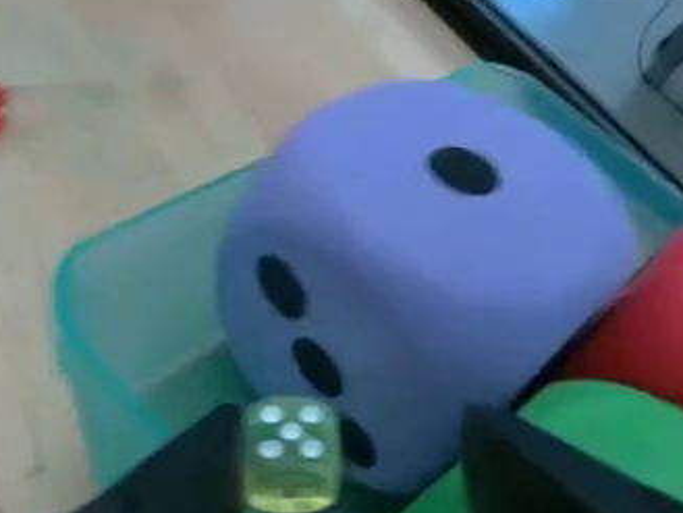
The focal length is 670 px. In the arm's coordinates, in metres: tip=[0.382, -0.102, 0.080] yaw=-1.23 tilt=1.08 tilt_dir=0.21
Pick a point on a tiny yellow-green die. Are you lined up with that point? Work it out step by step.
Tiny yellow-green die: pixel (289, 453)
Spot straight below the gripper: (352, 427)
Offset right in the picture ≈ -0.011 m
Offset up in the picture ≈ -0.008 m
Picture right, in the arm's axes = (cos(yaw), sin(yaw)) = (cos(-1.23), sin(-1.23)) = (0.334, -0.942)
Picture up, in the arm's axes = (-sin(yaw), cos(yaw)) = (0.942, 0.334)
Move = offset right * picture right + offset up * picture up = -0.011 * (0.334, -0.942) + (-0.008) * (0.942, 0.334) = (-0.011, 0.008) m
Target = tip + move = (0.382, -0.102) + (-0.011, 0.008) = (0.371, -0.094) m
Length of the move = sqrt((-0.011)^2 + 0.008^2) = 0.014 m
Lined up (within 0.02 m)? 0.014 < 0.02, so yes
